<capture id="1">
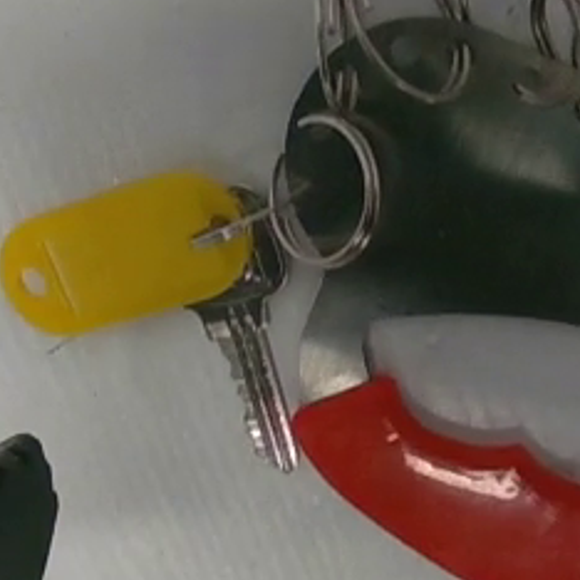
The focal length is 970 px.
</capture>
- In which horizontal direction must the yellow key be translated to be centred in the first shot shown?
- right
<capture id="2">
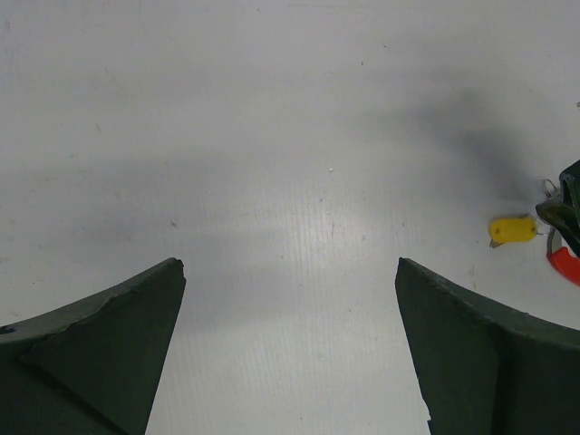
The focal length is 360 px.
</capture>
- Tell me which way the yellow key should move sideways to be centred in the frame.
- left
